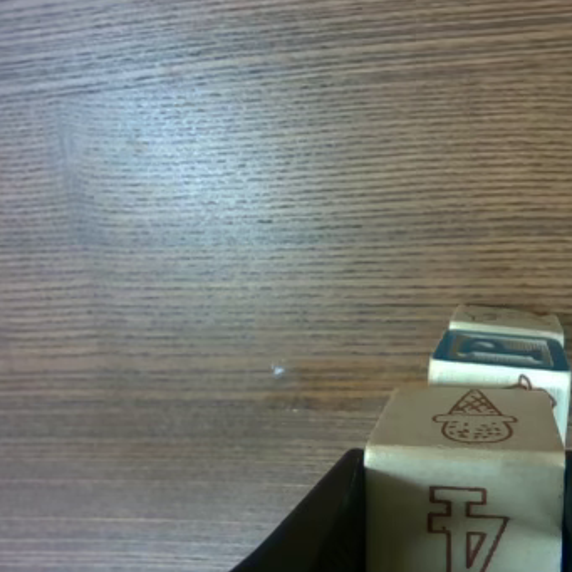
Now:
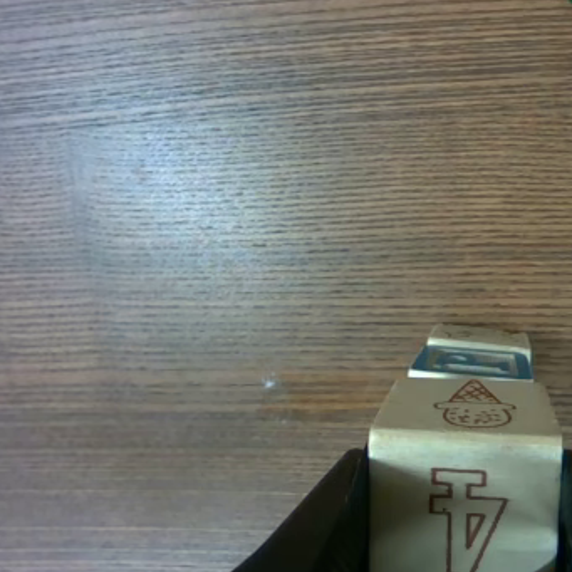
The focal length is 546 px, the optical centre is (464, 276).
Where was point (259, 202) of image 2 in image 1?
[263, 174]
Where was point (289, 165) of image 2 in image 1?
[295, 133]
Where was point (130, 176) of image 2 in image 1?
[124, 148]
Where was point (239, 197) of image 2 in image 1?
[241, 169]
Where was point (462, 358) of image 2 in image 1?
[488, 344]
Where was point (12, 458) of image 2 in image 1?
[15, 447]
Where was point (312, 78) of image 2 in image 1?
[319, 35]
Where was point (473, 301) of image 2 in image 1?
[498, 280]
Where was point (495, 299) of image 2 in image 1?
[522, 278]
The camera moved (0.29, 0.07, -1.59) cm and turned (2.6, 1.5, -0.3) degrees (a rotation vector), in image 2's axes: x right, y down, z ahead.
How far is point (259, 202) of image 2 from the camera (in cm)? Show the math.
Same point in image 1: (263, 174)
Lens distortion: small
Without the rotation = (263, 174) rotated by (-2.6, -1.5, 0.3) degrees = (249, 197)
Parallax in x = 249 - 259 = -10 px
Pixels from centre = 249 - 464 = -215 px
Depth = (focal length × move right - pixels from centre × move ahead) / parallax = (546 × 0.29 - (-215) × (-1.59)) / (-10) = (158.34 - 341.85) / (-10) = -183.51 / (-10) = 18.4 cm
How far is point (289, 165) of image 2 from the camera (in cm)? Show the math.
Same point in image 1: (295, 133)
Lens distortion: small
Without the rotation = (295, 133) rotated by (-2.6, -1.5, 0.3) degrees = (282, 157)
Parallax in y = 157 - 165 = -8 px, too small to triangulate
Estimated depth ≈ 18.6 cm
